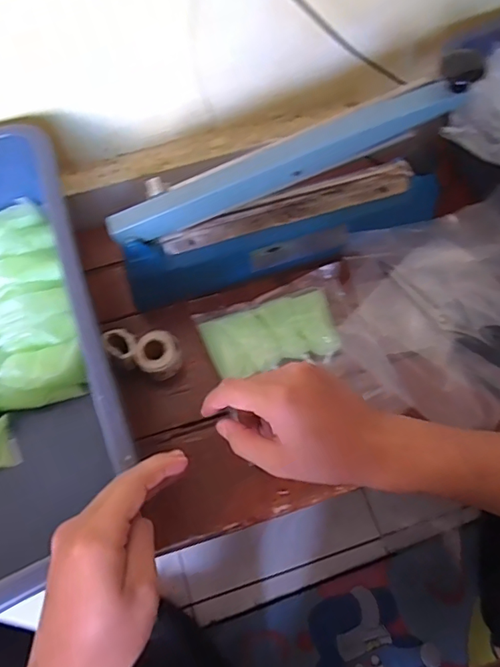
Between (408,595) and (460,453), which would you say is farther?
(408,595)

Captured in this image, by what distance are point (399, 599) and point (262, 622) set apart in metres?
0.196

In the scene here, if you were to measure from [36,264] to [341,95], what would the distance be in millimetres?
465

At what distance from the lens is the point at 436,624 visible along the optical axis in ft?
2.231

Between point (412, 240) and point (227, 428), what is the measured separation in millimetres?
375

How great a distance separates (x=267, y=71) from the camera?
0.648 meters

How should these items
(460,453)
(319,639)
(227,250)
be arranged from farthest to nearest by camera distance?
1. (319,639)
2. (227,250)
3. (460,453)

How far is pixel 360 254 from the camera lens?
625 mm

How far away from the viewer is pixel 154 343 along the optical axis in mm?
554

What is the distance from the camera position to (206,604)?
71.1 centimetres

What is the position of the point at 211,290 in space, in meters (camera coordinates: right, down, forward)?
(-0.047, -0.053, 0.606)

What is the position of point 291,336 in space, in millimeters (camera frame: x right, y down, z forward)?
(48, 3, 563)

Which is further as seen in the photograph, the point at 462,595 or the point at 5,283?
the point at 462,595

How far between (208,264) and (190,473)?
23.7cm

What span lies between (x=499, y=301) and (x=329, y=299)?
0.647 feet

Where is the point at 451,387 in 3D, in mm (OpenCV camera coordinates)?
(224, 61, 548)

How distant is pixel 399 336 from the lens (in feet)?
1.891

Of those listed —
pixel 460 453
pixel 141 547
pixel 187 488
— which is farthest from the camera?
pixel 187 488

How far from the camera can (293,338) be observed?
0.562 metres

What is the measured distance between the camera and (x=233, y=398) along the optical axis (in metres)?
0.339

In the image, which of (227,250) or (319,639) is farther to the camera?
(319,639)

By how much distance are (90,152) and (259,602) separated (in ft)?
2.174

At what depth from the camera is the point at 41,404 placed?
538 millimetres
